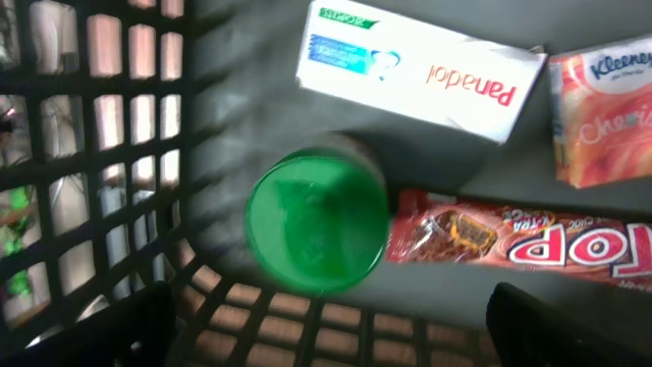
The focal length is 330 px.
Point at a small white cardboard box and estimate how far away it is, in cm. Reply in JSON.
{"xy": [383, 60], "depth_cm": 18.3}
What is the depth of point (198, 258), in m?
0.240
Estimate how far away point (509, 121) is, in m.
0.181
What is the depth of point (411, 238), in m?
0.214
